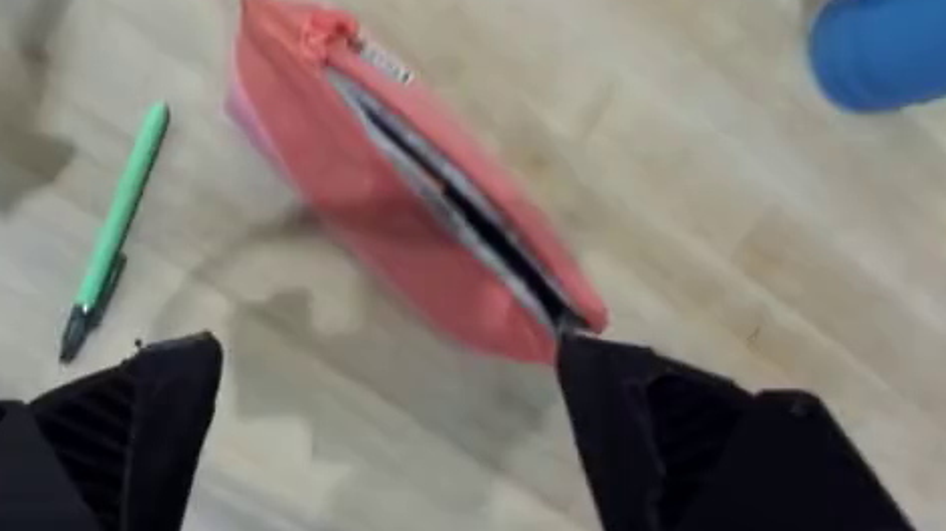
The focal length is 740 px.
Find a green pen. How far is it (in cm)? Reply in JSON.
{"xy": [101, 278], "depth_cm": 38.0}
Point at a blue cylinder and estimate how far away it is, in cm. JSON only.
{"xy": [914, 37], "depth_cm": 36.7}
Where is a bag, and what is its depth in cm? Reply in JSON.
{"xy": [423, 206], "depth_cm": 31.7}
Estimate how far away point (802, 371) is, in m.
0.453
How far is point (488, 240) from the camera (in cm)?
32.5
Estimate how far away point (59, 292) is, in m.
0.385
